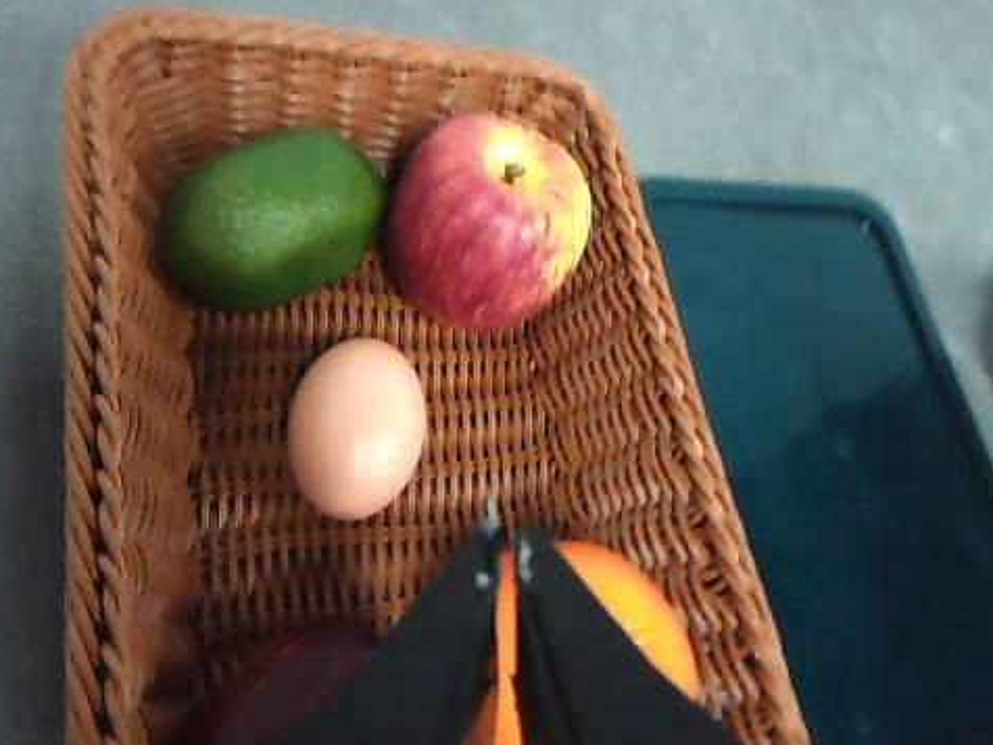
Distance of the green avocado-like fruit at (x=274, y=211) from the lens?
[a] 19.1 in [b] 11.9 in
[b]
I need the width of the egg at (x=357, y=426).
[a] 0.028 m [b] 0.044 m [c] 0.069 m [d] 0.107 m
[b]
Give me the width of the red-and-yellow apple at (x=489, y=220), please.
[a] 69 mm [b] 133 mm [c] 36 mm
[a]
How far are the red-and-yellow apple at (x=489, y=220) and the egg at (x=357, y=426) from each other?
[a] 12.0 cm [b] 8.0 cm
[b]
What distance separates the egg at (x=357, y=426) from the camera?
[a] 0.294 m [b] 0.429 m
[a]
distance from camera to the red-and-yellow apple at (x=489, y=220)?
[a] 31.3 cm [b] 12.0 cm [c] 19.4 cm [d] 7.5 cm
[a]
